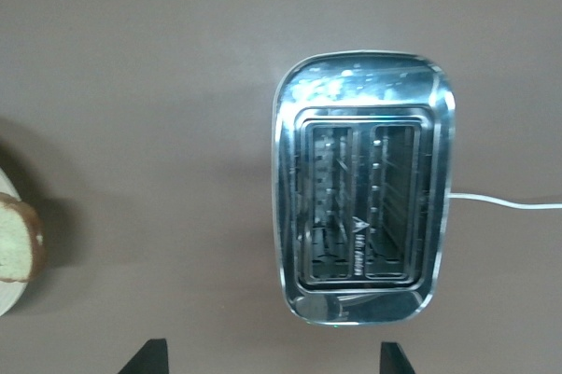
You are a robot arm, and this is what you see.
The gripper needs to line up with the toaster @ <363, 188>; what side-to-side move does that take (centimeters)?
Just about 6.7 cm to the right.
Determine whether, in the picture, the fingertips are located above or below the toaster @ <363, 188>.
The fingertips appear below the toaster @ <363, 188> in the picture.
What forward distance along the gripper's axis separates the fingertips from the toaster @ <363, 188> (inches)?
About 6.4 in along the axis.
